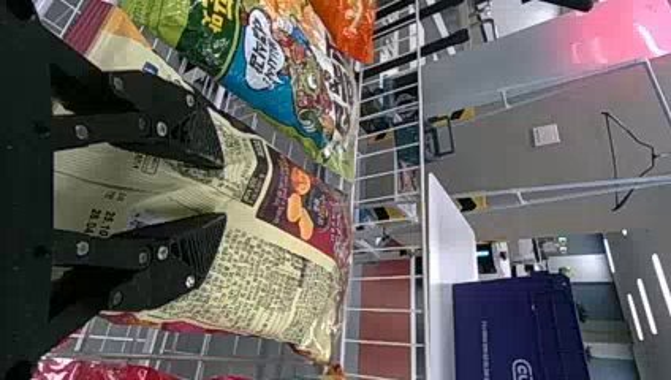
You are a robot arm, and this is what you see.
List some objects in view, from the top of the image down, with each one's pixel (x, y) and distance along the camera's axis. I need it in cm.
orange snack bag: [350, 24]; 37.7 cm
white table: [451, 243]; 121.7 cm
dark blue box: [524, 328]; 93.0 cm

